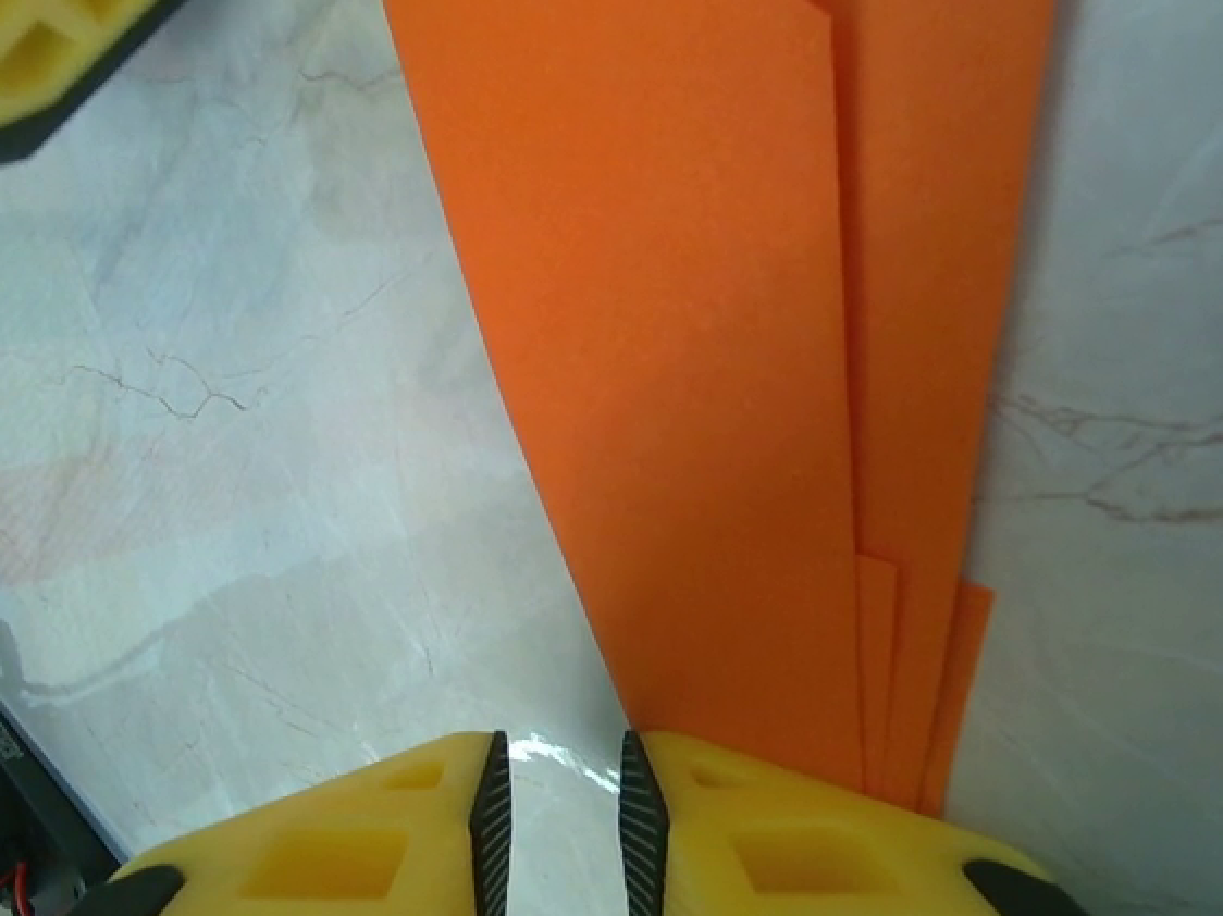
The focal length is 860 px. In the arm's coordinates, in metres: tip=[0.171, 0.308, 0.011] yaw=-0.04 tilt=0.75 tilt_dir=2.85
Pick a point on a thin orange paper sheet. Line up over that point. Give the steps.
Thin orange paper sheet: at (621, 88)
Going straight down, the gripper lands at: (611, 742)
Offset right in the picture ≈ 0.002 m
Offset up in the picture ≈ 0.070 m
Picture right, in the arm's axes = (cos(yaw), sin(yaw)) = (cos(-0.04), sin(-0.04)) = (0.999, -0.040)
Picture up, in the arm's axes = (-sin(yaw), cos(yaw)) = (0.040, 0.999)
Move = offset right × picture right + offset up × picture up = 0.002 × (0.999, -0.040) + 0.070 × (0.040, 0.999) = (0.005, 0.070) m
Goal = tip + move = (0.171, 0.308) + (0.005, 0.070) = (0.176, 0.378) m
Length of the move = √(0.005² + 0.070²) = 0.070 m
Lined up to begin with (within 0.02 m)? 0.070 ≥ 0.02, so no
